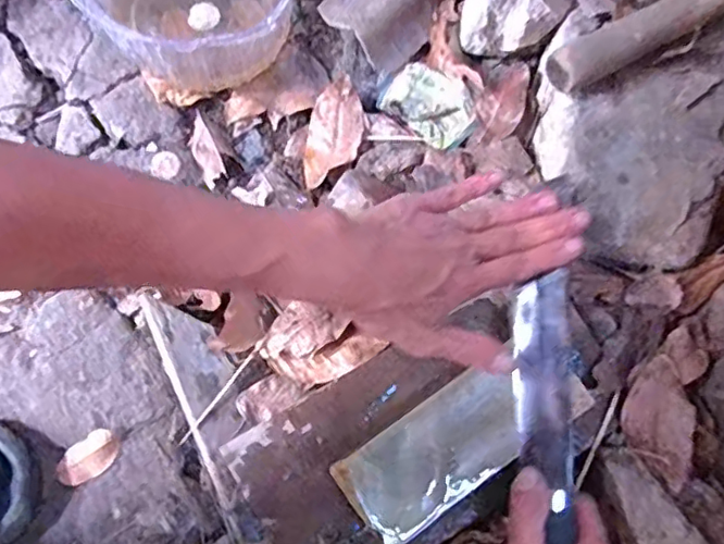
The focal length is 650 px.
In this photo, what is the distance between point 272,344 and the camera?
0.478 meters

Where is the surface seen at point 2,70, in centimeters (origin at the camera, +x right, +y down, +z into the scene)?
(-31.3, -17.6, 55.9)

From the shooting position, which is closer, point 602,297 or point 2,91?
point 602,297

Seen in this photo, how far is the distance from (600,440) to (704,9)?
0.310 m

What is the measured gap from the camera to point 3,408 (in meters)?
0.499

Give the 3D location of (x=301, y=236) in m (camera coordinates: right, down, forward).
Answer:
(-0.032, -0.019, 0.341)

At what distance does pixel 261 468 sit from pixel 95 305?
0.195m

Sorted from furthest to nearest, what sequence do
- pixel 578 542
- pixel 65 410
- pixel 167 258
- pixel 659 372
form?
1. pixel 65 410
2. pixel 659 372
3. pixel 578 542
4. pixel 167 258

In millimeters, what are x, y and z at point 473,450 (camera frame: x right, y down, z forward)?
(72, 116, 420)

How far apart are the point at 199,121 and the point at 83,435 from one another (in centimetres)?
26.9

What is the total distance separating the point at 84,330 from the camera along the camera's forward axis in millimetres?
509

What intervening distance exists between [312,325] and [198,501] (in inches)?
6.28

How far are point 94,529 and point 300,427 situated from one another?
0.178m

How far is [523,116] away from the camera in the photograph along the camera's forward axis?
51.5 cm

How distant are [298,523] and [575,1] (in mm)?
427

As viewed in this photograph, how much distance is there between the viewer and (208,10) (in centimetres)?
55.8

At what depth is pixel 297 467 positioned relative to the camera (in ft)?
1.444

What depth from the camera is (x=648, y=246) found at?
1.446ft

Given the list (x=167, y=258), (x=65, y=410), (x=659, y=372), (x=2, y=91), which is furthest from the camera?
(x=2, y=91)

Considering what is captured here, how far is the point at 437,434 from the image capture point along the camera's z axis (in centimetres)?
42.1

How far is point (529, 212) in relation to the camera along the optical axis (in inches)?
16.78

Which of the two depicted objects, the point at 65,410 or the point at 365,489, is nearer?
the point at 365,489

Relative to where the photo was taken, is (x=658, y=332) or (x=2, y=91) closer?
(x=658, y=332)
